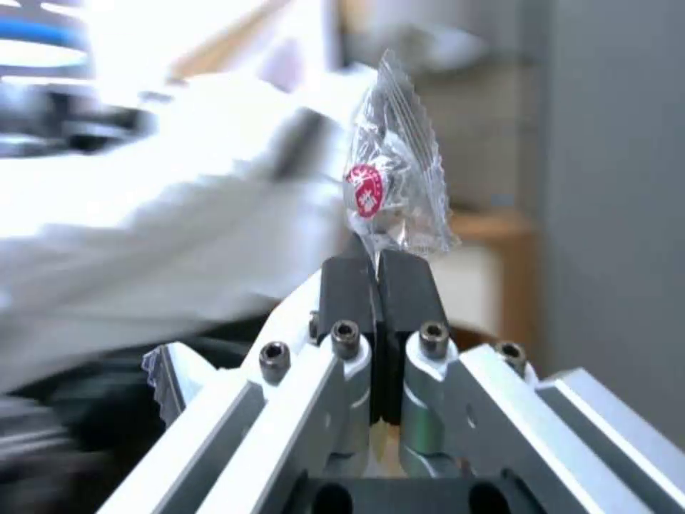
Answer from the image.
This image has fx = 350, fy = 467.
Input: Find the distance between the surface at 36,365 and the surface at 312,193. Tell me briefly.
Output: They're about 58.4 cm apart.
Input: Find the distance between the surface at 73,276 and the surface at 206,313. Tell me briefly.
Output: They're about 21.7 cm apart.
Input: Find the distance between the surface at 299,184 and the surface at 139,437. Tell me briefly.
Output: They're about 53.1 cm apart.
